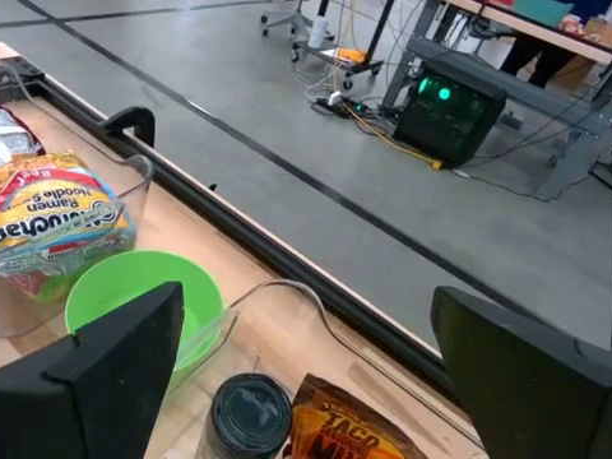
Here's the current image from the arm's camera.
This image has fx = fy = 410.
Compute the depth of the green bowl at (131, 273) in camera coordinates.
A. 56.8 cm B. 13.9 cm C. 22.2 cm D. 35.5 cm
D

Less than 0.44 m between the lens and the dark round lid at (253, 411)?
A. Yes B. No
A

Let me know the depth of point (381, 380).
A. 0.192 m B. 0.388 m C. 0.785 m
B

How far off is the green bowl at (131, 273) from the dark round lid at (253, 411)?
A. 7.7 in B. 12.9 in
A

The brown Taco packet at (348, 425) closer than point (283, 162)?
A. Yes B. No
A

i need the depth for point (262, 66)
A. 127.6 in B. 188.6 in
A

